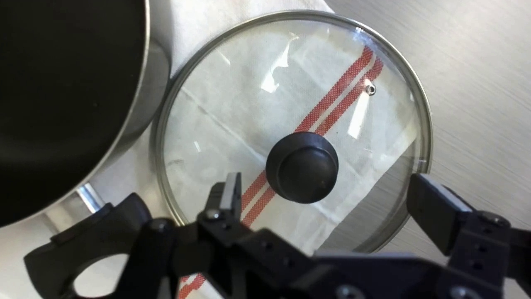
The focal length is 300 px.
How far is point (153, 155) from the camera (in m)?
0.277
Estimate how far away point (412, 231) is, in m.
0.309
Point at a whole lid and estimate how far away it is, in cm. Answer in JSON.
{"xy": [299, 73], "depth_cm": 26.4}
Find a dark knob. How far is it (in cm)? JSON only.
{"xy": [301, 164], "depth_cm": 22.2}
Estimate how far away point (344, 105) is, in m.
0.272
